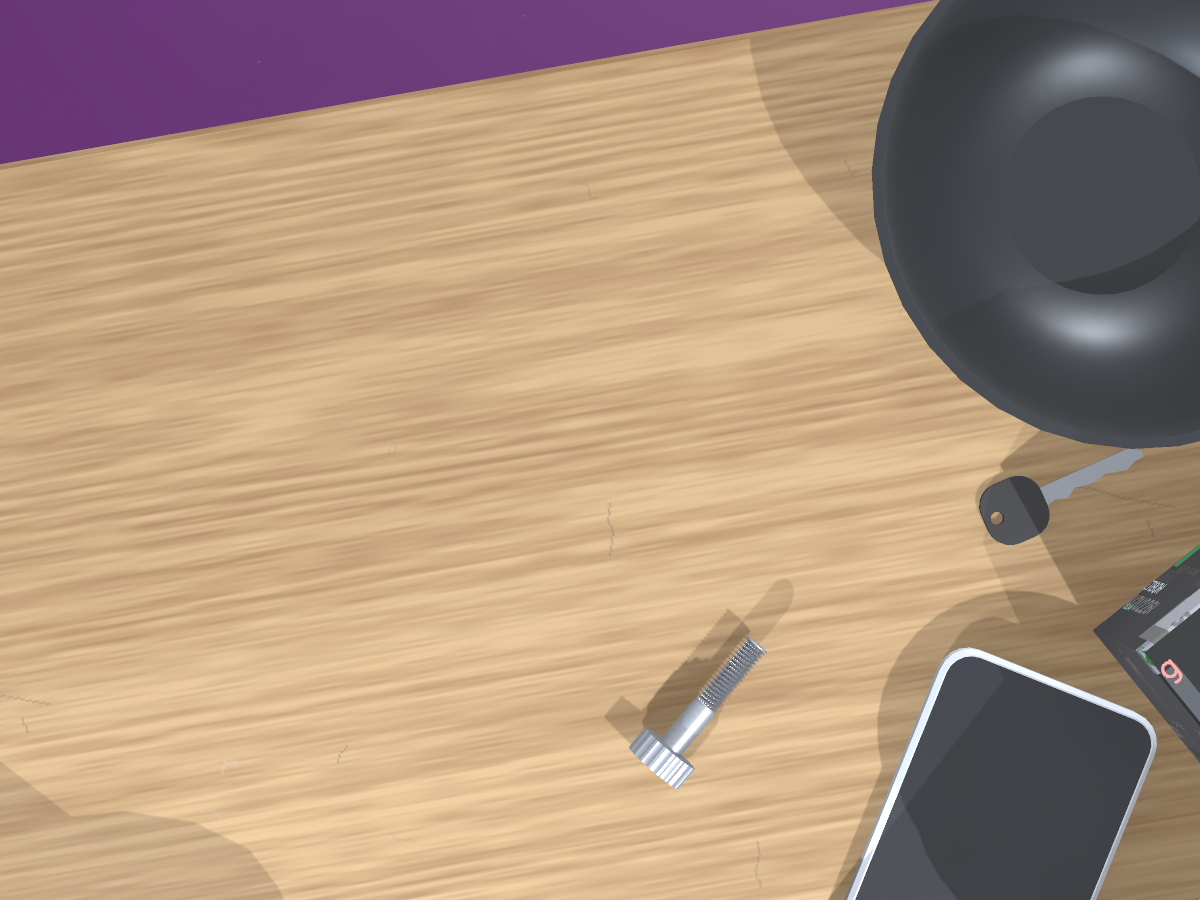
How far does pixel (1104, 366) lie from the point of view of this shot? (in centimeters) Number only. 78.0
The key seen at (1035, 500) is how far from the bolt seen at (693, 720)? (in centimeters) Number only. 12.2
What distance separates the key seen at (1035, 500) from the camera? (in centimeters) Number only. 79.4
